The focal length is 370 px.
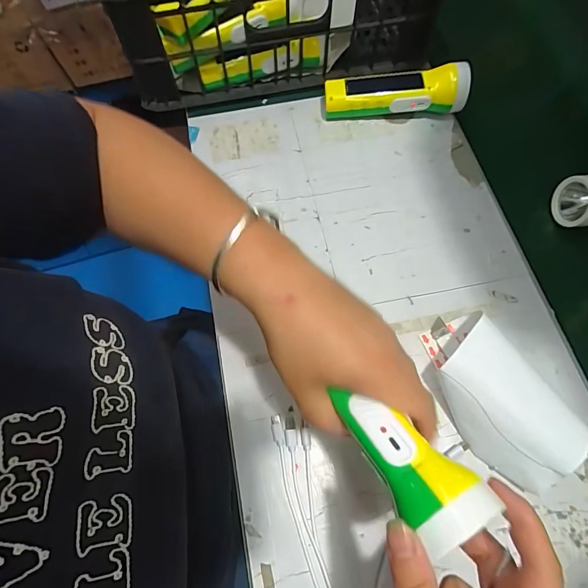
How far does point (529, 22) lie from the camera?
31.10 inches

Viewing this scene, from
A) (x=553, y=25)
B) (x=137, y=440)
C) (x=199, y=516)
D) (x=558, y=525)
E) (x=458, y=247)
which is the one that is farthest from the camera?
(x=553, y=25)

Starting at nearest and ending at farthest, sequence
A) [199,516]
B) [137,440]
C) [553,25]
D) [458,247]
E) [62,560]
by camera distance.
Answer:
1. [62,560]
2. [137,440]
3. [199,516]
4. [458,247]
5. [553,25]

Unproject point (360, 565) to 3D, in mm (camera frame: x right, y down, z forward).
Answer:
(53, 219, 292)

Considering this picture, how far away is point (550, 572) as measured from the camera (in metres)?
0.17

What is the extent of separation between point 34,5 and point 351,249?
2.278 feet

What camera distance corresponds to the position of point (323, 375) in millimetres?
212

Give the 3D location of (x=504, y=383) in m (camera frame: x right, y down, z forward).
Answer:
(0.172, 0.073, 0.301)

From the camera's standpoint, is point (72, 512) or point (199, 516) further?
point (199, 516)

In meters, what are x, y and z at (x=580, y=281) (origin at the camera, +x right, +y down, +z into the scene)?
(0.339, -0.015, 0.441)

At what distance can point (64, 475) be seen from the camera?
0.16 m

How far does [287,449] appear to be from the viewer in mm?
323

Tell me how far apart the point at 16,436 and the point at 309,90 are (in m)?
0.49

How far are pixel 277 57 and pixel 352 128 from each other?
0.12 metres

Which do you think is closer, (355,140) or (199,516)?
(199,516)

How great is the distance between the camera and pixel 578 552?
11.58 inches

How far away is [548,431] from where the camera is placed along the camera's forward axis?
290 mm

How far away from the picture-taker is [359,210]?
16.45 inches

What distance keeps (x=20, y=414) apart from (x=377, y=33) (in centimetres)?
56.7

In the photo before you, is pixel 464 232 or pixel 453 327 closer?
pixel 453 327

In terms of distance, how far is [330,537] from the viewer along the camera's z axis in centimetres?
29.8

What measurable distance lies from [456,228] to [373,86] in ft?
0.66

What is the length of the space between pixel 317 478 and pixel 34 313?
0.829 feet
